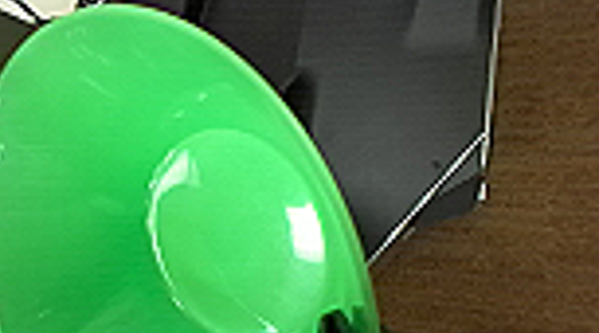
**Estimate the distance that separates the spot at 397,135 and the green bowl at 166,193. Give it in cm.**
Around 28.3 centimetres

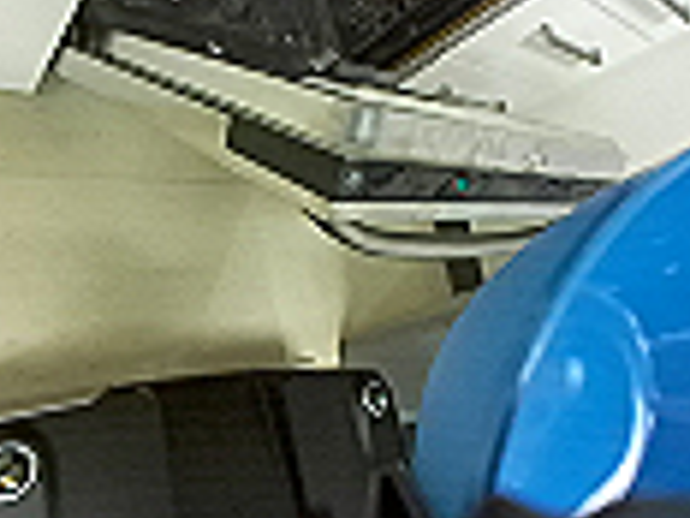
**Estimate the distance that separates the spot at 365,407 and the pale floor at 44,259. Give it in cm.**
Around 58.4 centimetres

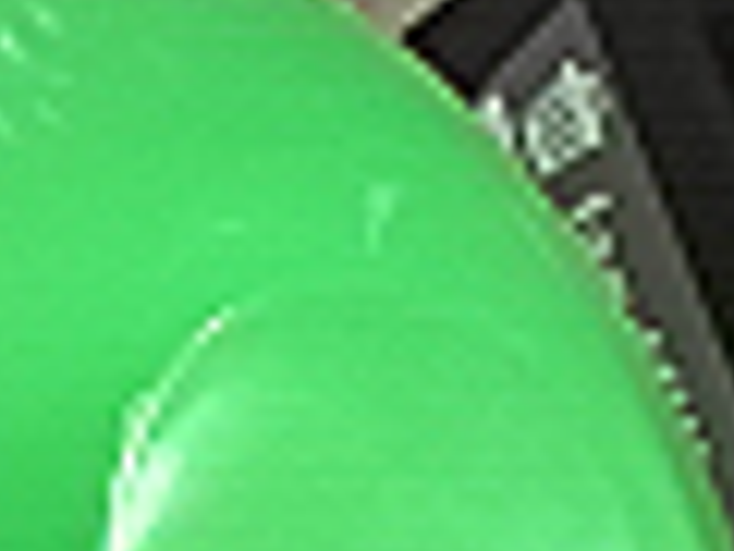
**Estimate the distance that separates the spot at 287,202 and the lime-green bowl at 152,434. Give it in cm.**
Around 5.5 centimetres

